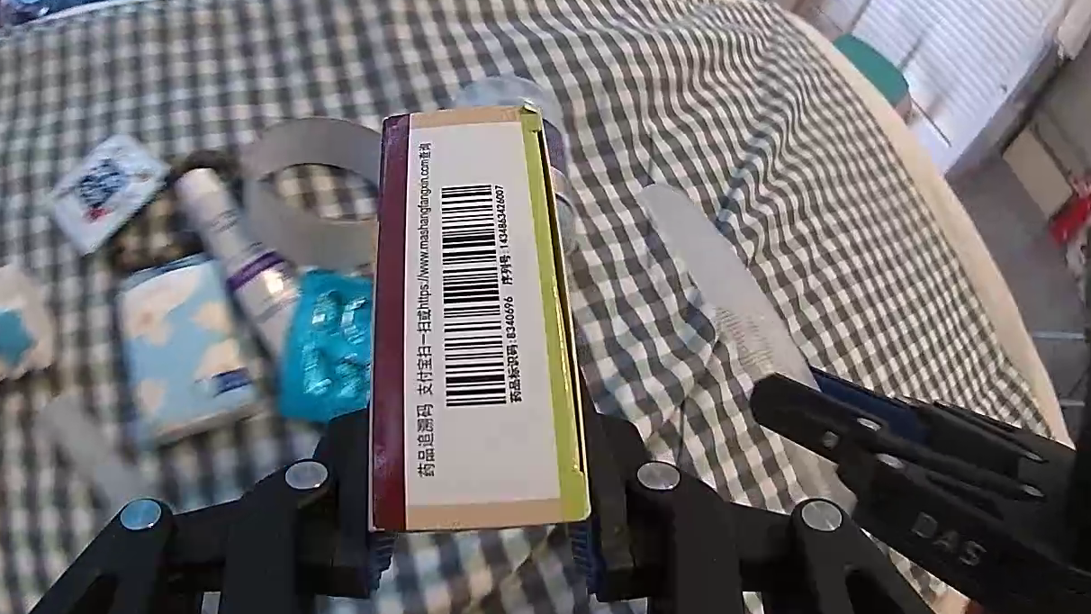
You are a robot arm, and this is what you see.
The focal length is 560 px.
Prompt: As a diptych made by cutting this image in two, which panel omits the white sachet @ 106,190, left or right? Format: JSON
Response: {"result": "right"}

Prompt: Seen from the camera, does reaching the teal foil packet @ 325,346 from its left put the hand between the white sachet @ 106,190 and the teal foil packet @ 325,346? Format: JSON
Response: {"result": "yes"}

